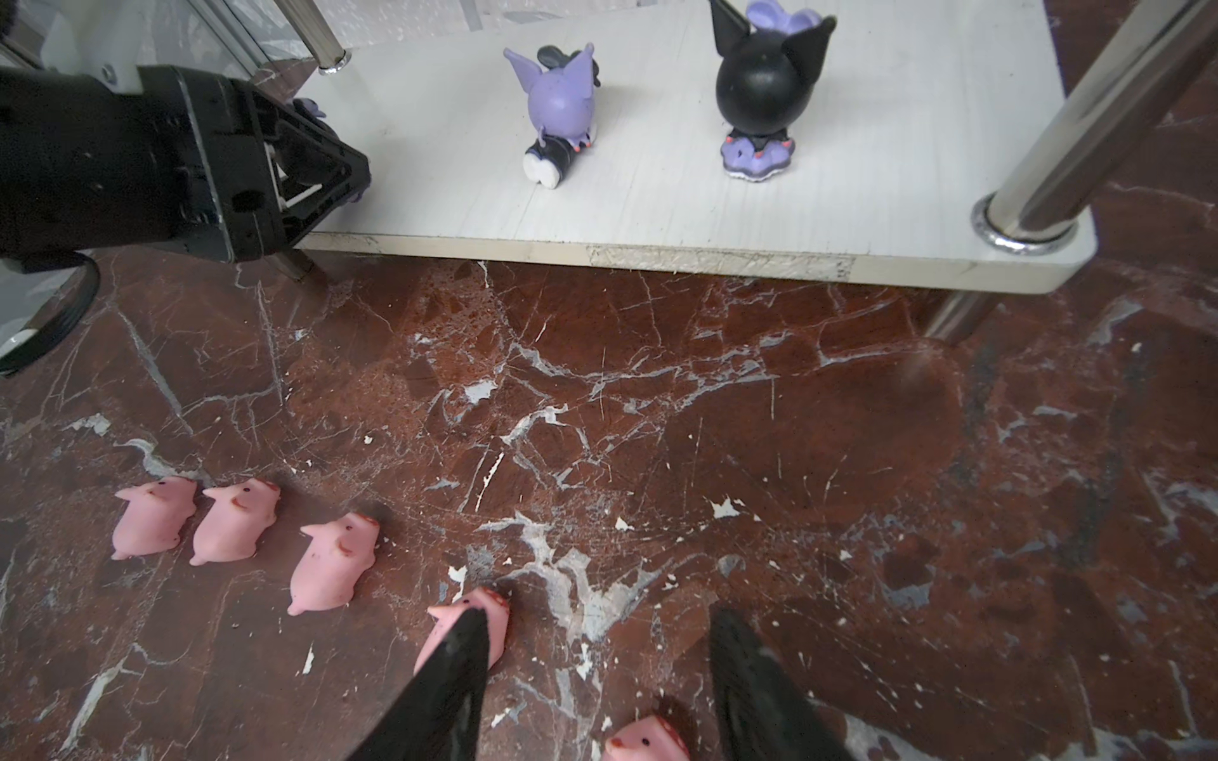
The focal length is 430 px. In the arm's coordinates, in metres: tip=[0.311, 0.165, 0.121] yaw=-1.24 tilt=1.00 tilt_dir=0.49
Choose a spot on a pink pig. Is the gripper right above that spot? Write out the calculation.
Pink pig: pixel (336, 559)
Spot straight below the gripper: (658, 638)
Offset right in the picture ≈ -0.156 m
Offset up in the picture ≈ 0.031 m
Picture right, in the arm's axes = (cos(yaw), sin(yaw)) = (cos(-1.24), sin(-1.24)) = (0.325, -0.946)
Picture up, in the arm's axes = (-sin(yaw), cos(yaw)) = (0.946, 0.325)
Move = offset right · picture right + offset up · picture up = -0.156 · (0.325, -0.946) + 0.031 · (0.946, 0.325) = (-0.021, 0.158) m
Goal = tip + move = (0.311, 0.165) + (-0.021, 0.158) = (0.290, 0.323) m
Length of the move = √((-0.021)² + 0.158²) = 0.159 m
Lined up (within 0.02 m)? 0.159 ≥ 0.02, so no
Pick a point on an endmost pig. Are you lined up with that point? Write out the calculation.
Endmost pig: pixel (158, 511)
Spot straight below the gripper: (658, 638)
Offset right in the picture ≈ -0.298 m
Offset up in the picture ≈ 0.062 m
Picture right, in the arm's axes = (cos(yaw), sin(yaw)) = (cos(-1.24), sin(-1.24)) = (0.325, -0.946)
Picture up, in the arm's axes = (-sin(yaw), cos(yaw)) = (0.946, 0.325)
Move = offset right · picture right + offset up · picture up = -0.298 · (0.325, -0.946) + 0.062 · (0.946, 0.325) = (-0.038, 0.302) m
Goal = tip + move = (0.311, 0.165) + (-0.038, 0.302) = (0.273, 0.467) m
Length of the move = √((-0.038)² + 0.302²) = 0.304 m
Lined up (within 0.02 m)? 0.304 ≥ 0.02, so no
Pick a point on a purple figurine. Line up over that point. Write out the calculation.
Purple figurine: pixel (560, 91)
Spot straight below the gripper: (658, 638)
Offset right in the picture ≈ -0.020 m
Offset up in the picture ≈ 0.217 m
Picture right, in the arm's axes = (cos(yaw), sin(yaw)) = (cos(-1.24), sin(-1.24)) = (0.325, -0.946)
Picture up, in the arm's axes = (-sin(yaw), cos(yaw)) = (0.946, 0.325)
Move = offset right · picture right + offset up · picture up = -0.020 · (0.325, -0.946) + 0.217 · (0.946, 0.325) = (0.199, 0.089) m
Goal = tip + move = (0.311, 0.165) + (0.199, 0.089) = (0.510, 0.254) m
Length of the move = √(0.199² + 0.089²) = 0.218 m
Lined up before the move (within 0.02 m)? 0.218 ≥ 0.02, so no
